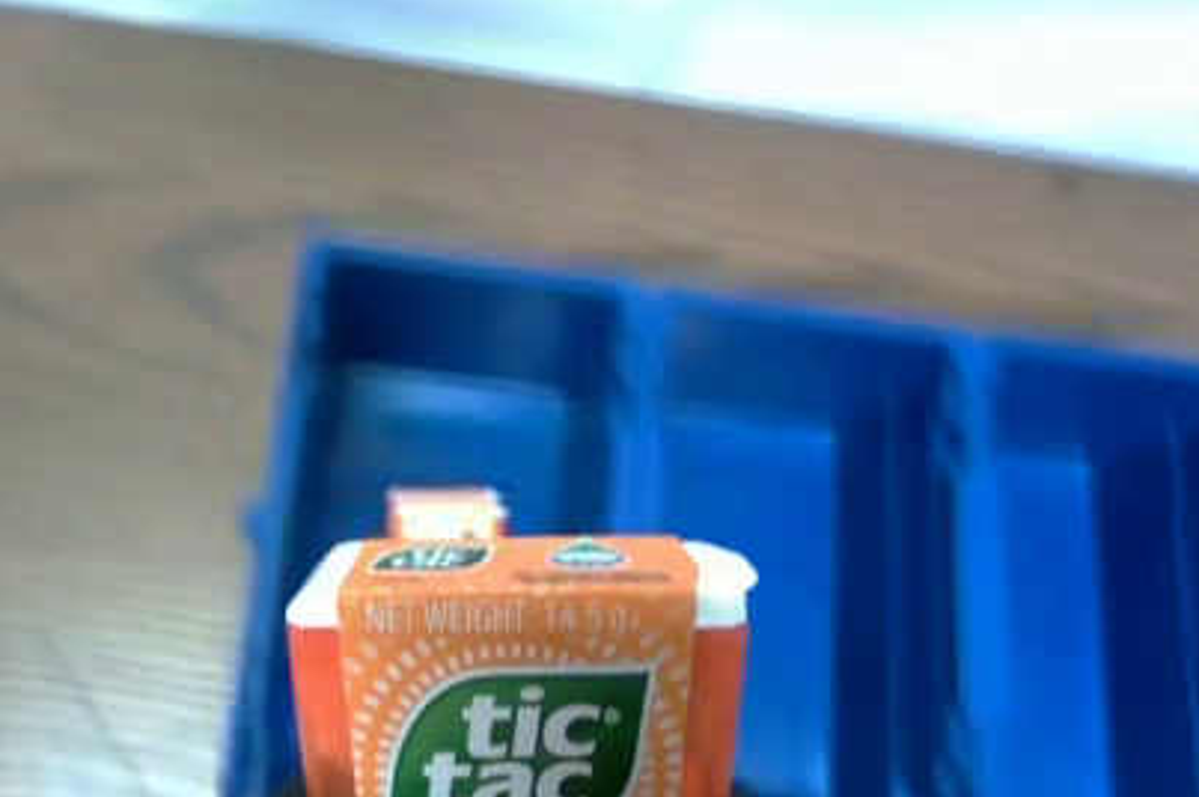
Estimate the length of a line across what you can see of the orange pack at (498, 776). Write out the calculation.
Real span ≈ 3.5 cm
Edge pixels: (307, 776), (730, 776)
Span in pixels = 730 - 307 = 423 px
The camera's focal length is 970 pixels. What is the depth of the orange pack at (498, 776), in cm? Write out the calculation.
Distance = focal length · real span / span in pixels = 970 · 3.5 / 423 = 8.0 cm
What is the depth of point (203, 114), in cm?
36.2
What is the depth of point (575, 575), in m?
0.08
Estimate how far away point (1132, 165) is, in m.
0.40
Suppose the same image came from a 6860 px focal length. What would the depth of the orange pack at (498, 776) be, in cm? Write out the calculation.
Distance = focal length · real span / span in pixels = 6860 · 3.5 / 423 = 56.8 cm
